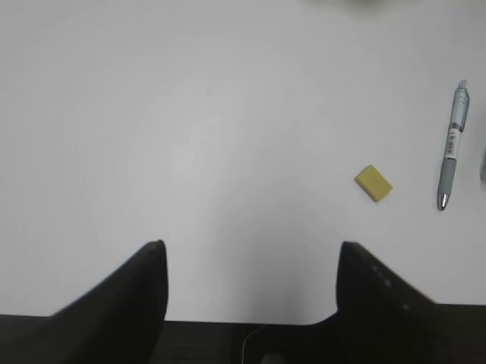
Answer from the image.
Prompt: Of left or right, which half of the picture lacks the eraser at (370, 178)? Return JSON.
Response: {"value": "left"}

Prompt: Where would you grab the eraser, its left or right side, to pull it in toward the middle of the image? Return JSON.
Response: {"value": "left"}

